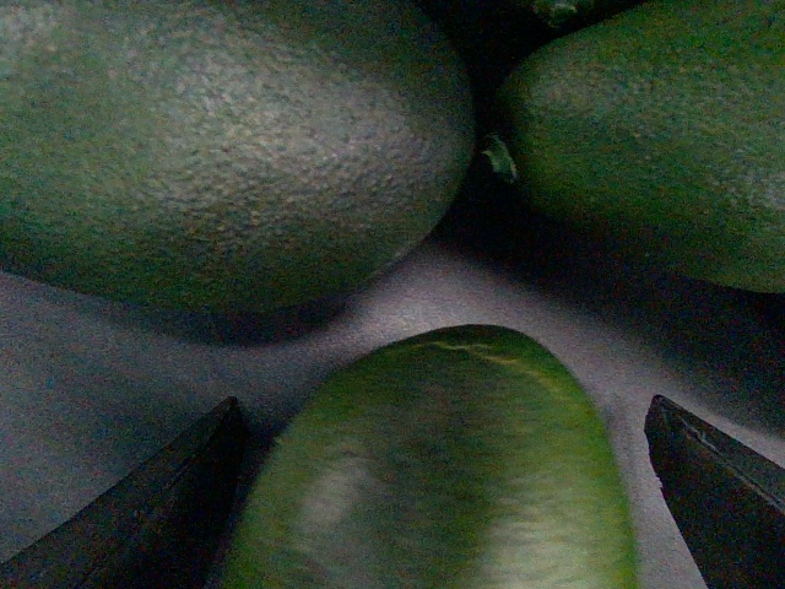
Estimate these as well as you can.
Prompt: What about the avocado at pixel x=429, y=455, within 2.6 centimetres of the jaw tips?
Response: No

